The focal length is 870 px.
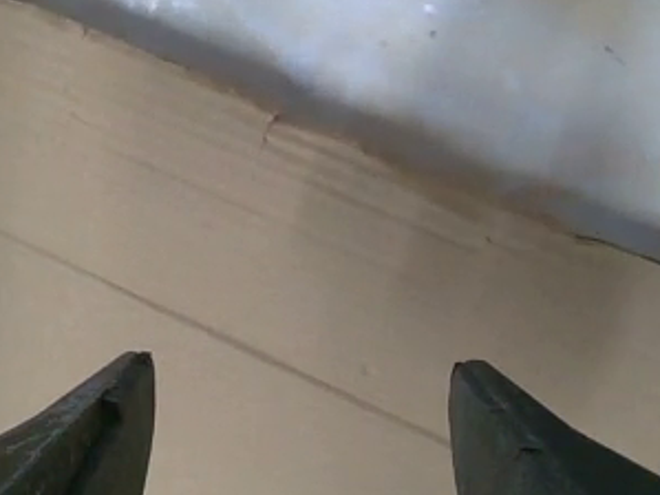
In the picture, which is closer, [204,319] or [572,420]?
[572,420]

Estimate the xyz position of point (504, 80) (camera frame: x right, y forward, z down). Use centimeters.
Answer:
(3.7, 18.4, -3.5)

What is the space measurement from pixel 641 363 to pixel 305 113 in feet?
0.298

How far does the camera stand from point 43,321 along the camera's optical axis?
0.740ft

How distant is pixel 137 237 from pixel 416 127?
7.1 cm

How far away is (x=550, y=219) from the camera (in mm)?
187

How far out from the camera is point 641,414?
7.13 inches

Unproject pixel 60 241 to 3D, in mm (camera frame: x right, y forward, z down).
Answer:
(-67, 215, -1)

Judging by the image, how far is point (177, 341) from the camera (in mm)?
214

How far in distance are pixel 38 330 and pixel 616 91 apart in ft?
0.505

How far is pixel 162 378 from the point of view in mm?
220

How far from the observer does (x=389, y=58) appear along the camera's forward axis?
190 millimetres

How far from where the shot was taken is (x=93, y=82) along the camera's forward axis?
197 mm

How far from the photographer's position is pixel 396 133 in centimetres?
19.4

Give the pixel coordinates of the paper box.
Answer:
[49,385]

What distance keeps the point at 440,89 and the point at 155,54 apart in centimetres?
6.9

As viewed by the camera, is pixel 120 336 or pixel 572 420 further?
pixel 120 336

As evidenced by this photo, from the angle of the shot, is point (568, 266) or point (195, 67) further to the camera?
point (195, 67)
